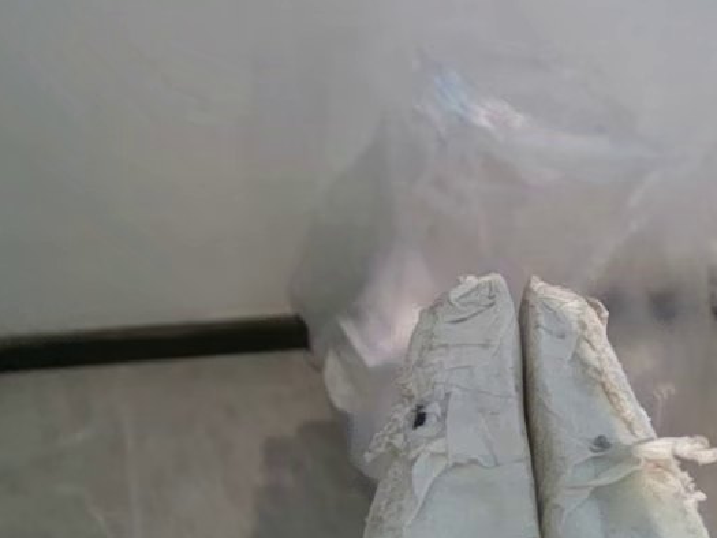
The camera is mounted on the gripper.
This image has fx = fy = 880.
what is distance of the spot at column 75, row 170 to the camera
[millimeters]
638 mm

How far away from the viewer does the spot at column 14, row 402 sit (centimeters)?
82.0 cm

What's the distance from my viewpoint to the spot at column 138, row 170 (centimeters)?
64.0 cm

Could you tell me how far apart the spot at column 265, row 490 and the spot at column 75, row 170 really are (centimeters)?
30.0 cm

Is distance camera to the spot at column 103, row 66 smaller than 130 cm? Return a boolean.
true

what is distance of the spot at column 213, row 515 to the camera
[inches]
29.2 in

